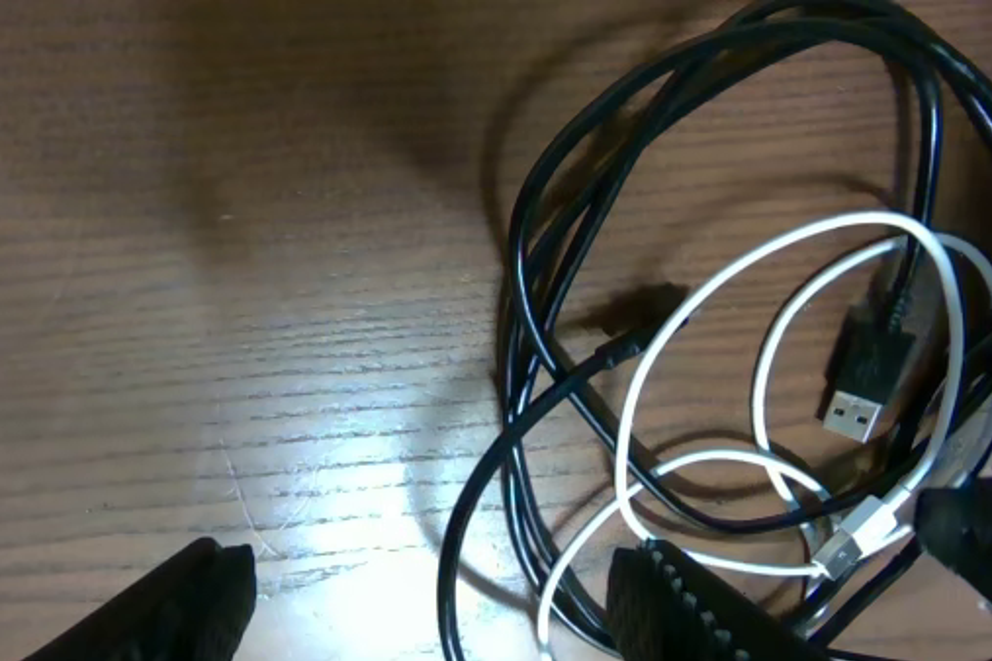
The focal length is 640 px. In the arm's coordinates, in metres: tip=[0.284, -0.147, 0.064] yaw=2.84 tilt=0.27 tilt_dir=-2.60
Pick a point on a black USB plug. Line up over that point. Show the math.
Black USB plug: pixel (873, 362)
Going straight down, the gripper lands at: (379, 410)
Gap right in the image ≈ 0.142 m
Gap up in the image ≈ 0.009 m
Image right, in the arm's axes = (cos(yaw), sin(yaw)) = (cos(2.84), sin(2.84)) = (-0.955, 0.297)
Image up, in the arm's axes = (-sin(yaw), cos(yaw)) = (-0.297, -0.955)
Move = gap right · image right + gap up · image up = 0.142 · (-0.955, 0.297) + 0.009 · (-0.297, -0.955) = (-0.138, 0.034) m
Target = tip + move = (0.284, -0.147) + (-0.138, 0.034) = (0.146, -0.113) m
Length of the move = √((-0.138)² + 0.034²) = 0.142 m
Lined up before the move (within 0.02 m)? 0.142 ≥ 0.02, so no
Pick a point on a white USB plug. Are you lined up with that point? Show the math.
White USB plug: pixel (863, 532)
Going straight down, the gripper lands at: (379, 410)
Gap right in the image ≈ 0.144 m
Gap up in the image ≈ -0.043 m
Image right, in the arm's axes = (cos(yaw), sin(yaw)) = (cos(2.84), sin(2.84)) = (-0.955, 0.297)
Image up, in the arm's axes = (-sin(yaw), cos(yaw)) = (-0.297, -0.955)
Move = gap right · image right + gap up · image up = 0.144 · (-0.955, 0.297) + (-0.043) · (-0.297, -0.955) = (-0.125, 0.084) m
Target = tip + move = (0.284, -0.147) + (-0.125, 0.084) = (0.159, -0.063) m
Length of the move = √((-0.125)² + 0.084²) = 0.151 m
Lined up (within 0.02 m)? 0.151 ≥ 0.02, so no
